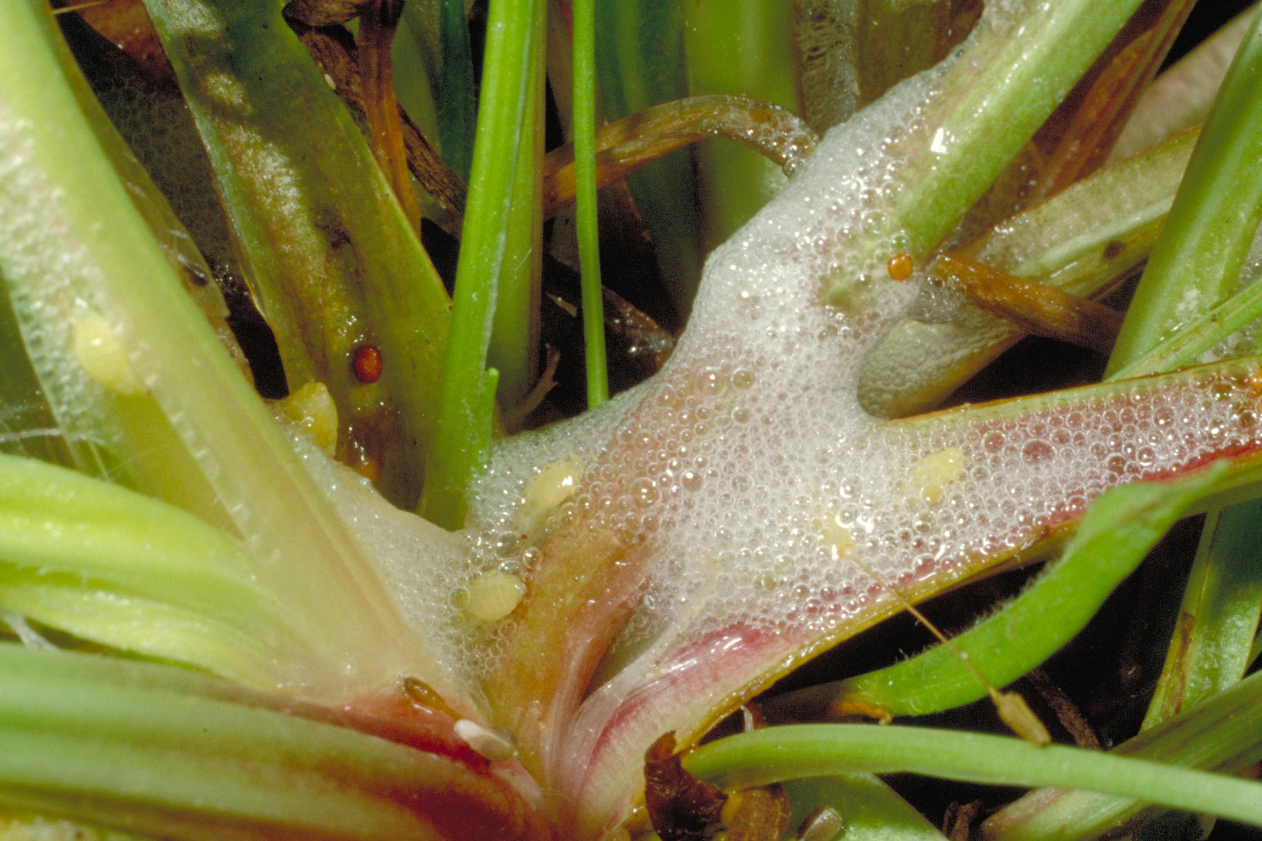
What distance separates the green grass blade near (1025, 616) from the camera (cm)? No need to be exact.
approximately 5cm
